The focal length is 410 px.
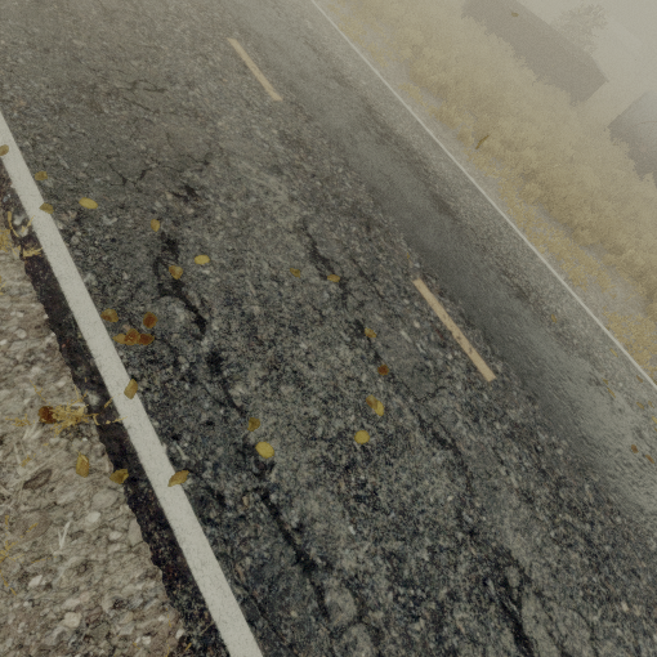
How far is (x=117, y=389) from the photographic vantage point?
3102mm

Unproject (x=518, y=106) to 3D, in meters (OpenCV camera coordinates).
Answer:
(5.79, -6.82, 12.62)

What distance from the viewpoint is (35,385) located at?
282cm

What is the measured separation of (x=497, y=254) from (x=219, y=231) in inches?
182

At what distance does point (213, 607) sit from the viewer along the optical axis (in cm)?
270

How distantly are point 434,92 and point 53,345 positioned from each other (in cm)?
1038

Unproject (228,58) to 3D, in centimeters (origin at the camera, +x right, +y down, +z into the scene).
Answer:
(-153, -411, 611)

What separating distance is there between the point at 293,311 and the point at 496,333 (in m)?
2.91

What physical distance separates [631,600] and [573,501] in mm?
936

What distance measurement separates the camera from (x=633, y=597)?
4.20 meters

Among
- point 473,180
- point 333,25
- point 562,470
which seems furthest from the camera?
point 333,25

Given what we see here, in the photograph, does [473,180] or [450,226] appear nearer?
[450,226]

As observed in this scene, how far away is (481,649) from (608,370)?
4765 millimetres

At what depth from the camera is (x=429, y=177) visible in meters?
7.12

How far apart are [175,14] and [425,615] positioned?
8148mm

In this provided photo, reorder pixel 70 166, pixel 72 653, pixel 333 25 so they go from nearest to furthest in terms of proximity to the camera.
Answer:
1. pixel 72 653
2. pixel 70 166
3. pixel 333 25

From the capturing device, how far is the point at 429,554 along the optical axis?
3.49 meters

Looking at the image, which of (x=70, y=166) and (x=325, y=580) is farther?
(x=70, y=166)

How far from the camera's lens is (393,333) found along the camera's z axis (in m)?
4.62

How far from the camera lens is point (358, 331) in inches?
173

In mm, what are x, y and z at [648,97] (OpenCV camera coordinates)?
(11093, -8051, 14465)

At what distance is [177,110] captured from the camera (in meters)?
4.97

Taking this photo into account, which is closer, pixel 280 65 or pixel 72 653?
pixel 72 653
